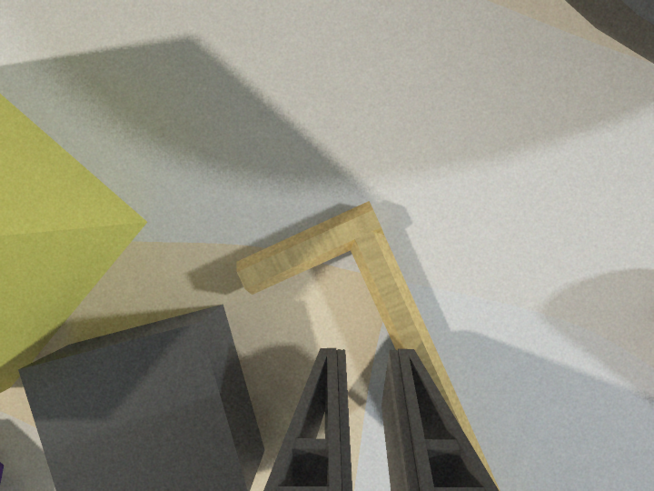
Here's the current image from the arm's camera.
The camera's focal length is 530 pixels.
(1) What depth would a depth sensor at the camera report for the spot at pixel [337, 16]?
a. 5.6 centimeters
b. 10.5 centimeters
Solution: b
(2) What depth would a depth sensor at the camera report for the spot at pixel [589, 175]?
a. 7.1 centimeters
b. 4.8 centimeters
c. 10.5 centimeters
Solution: c
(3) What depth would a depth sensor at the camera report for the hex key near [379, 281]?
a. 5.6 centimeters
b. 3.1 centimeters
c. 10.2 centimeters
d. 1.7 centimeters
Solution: c
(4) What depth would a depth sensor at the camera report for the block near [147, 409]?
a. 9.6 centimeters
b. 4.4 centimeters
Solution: a
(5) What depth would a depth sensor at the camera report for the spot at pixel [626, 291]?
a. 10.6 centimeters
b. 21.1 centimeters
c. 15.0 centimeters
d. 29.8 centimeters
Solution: a
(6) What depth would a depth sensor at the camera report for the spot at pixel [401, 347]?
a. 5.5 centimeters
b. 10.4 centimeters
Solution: b
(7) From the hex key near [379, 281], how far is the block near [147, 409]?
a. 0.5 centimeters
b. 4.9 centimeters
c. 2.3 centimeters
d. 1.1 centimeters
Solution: b
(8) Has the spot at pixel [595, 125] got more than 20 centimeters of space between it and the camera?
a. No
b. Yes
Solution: a
